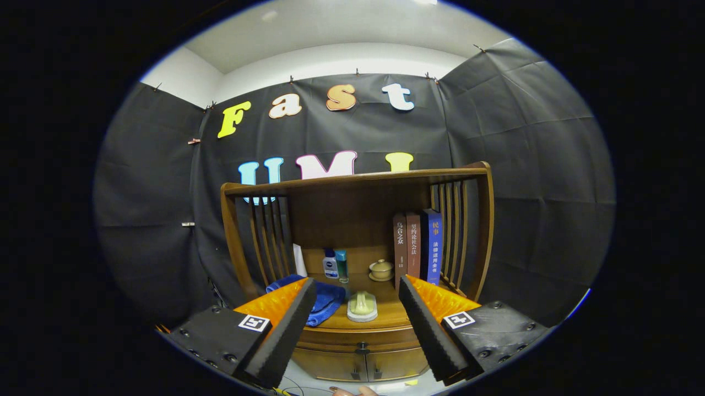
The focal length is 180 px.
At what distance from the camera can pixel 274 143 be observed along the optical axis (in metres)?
0.971

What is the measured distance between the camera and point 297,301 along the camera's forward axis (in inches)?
3.78

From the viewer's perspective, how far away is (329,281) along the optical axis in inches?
23.10

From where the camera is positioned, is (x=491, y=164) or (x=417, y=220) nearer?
(x=417, y=220)

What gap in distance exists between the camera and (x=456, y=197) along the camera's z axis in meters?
0.426

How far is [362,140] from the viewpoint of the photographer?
38.56 inches

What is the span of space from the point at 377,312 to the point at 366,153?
88.2cm

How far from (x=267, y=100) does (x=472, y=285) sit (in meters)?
1.541

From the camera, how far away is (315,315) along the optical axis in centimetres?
33.9

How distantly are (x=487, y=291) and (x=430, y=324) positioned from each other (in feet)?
3.432

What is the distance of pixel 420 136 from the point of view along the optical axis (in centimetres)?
97.5

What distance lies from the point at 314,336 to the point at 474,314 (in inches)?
16.81

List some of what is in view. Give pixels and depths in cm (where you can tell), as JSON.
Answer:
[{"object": "scrub brush", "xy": [362, 306], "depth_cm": 36.1}, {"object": "small dark knob", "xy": [362, 347]}, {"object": "wooden cabinet", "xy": [358, 192]}, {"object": "lidded cup", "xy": [381, 269], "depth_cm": 54.3}, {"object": "blue towel", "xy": [327, 302], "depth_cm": 38.3}, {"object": "countertop", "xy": [391, 316], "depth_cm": 35.5}]

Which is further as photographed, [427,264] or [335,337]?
[427,264]

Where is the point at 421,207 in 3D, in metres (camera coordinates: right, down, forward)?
(0.236, 0.007, 0.627)

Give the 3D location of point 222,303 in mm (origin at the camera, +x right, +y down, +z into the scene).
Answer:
(-1138, 961, 967)

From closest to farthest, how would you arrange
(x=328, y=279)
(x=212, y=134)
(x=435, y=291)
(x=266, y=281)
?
(x=435, y=291) → (x=266, y=281) → (x=328, y=279) → (x=212, y=134)

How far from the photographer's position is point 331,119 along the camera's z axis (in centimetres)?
97.7
